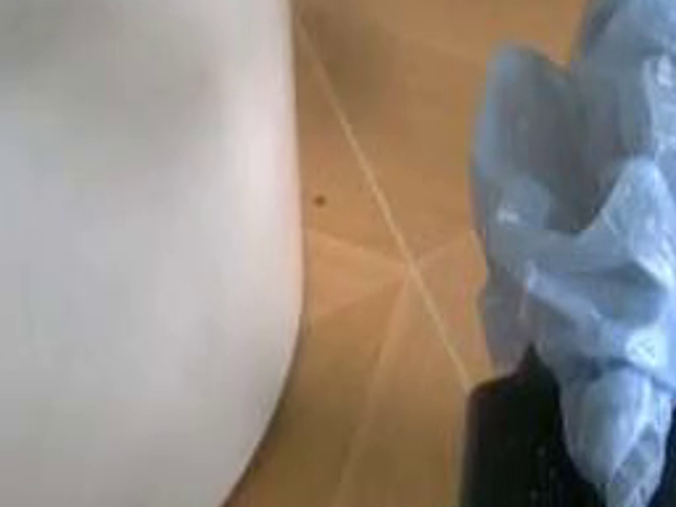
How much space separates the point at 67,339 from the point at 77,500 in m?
0.08

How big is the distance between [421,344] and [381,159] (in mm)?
109

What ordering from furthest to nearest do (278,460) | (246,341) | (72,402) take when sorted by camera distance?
(278,460), (246,341), (72,402)

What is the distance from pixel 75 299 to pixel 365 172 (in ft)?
0.93

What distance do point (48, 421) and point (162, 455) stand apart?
7.1 cm

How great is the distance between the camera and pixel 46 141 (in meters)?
0.27

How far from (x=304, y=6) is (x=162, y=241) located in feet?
1.10

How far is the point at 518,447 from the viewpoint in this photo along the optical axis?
10.0 cm

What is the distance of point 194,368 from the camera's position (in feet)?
1.26

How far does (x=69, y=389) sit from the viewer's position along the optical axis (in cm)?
33.4

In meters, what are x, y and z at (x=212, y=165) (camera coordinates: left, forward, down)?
(0.044, 0.338, -0.024)

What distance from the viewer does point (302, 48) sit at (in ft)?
2.04

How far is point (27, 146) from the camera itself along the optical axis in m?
0.27

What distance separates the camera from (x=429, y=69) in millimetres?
611

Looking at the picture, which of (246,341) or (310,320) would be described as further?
(310,320)

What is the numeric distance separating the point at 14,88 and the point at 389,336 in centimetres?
29.4

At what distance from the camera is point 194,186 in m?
0.33

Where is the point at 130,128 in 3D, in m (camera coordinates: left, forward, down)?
(0.062, 0.291, -0.029)

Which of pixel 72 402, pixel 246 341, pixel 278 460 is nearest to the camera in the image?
pixel 72 402

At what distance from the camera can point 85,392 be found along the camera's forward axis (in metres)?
0.34

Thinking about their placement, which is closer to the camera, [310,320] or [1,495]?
[1,495]

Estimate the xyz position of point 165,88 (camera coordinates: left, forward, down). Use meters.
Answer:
(0.053, 0.297, -0.039)

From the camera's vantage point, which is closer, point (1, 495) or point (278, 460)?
point (1, 495)
